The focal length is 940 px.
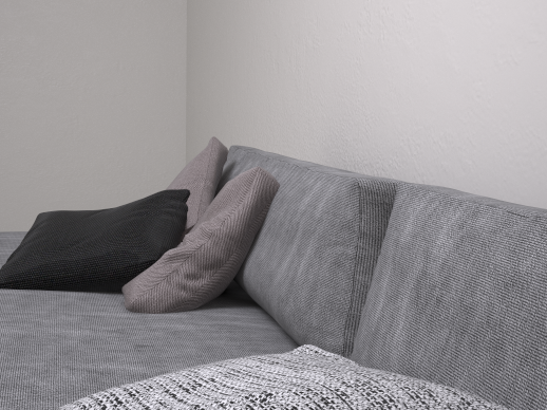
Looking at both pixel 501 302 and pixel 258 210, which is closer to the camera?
pixel 501 302

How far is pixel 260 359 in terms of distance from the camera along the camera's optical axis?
916mm

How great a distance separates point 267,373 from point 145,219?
1371 millimetres

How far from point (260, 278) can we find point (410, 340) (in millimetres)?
722

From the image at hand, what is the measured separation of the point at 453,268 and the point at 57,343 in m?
0.83

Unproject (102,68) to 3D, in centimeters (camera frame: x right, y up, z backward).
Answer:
(-107, 87, -595)

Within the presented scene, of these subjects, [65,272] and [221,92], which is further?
[221,92]

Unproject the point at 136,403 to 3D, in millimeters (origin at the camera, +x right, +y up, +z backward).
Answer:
(-119, -173, -846)

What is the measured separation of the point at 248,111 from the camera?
404 centimetres

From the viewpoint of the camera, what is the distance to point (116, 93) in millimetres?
5986

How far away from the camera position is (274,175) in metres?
2.09

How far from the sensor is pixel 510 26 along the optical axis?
1.65 meters

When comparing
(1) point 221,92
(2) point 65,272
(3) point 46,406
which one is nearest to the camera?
(3) point 46,406

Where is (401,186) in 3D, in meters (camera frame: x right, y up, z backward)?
(0.19, 0.03, -1.39)

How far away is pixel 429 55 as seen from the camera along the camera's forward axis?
6.65 ft

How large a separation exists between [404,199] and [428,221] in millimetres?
124

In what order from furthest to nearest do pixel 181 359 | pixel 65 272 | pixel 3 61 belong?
pixel 3 61 > pixel 65 272 > pixel 181 359

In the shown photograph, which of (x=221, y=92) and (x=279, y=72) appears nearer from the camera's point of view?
(x=279, y=72)

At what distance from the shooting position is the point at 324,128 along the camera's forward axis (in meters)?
2.87

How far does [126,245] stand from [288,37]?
1.45 m

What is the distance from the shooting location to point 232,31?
4404mm

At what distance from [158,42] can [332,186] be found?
4634 mm

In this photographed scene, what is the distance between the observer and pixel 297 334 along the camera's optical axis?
1.59m
